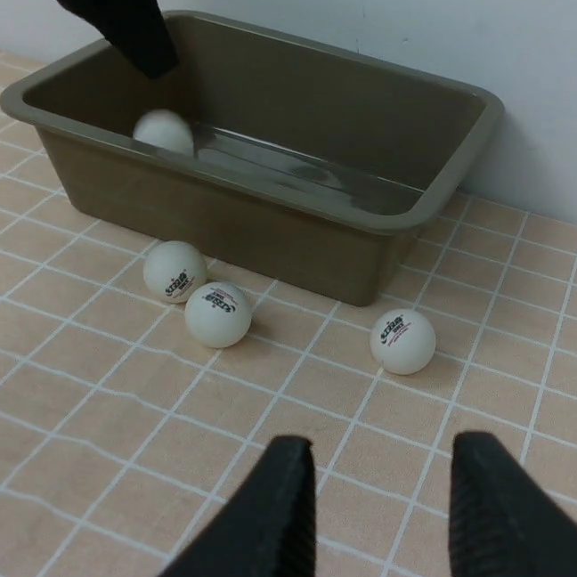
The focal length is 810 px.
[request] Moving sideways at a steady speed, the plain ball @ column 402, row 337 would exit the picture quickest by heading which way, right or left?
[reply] right
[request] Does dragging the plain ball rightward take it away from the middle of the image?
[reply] yes
